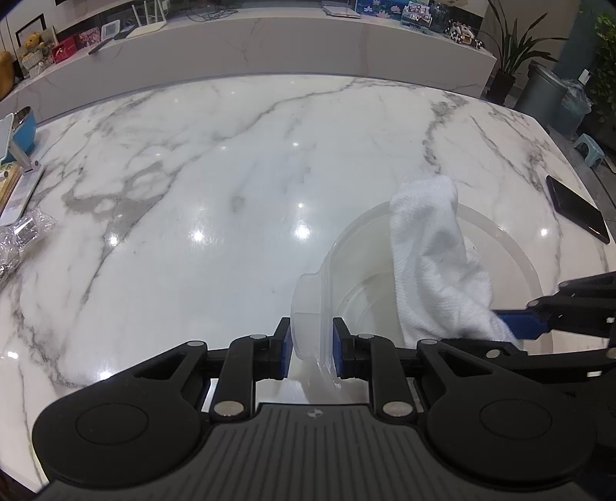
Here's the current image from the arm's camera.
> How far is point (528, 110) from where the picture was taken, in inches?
50
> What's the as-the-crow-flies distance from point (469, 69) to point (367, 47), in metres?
0.61
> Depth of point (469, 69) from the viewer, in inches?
47
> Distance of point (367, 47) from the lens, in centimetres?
114
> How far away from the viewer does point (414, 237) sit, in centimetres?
16
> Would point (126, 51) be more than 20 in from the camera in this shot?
Yep
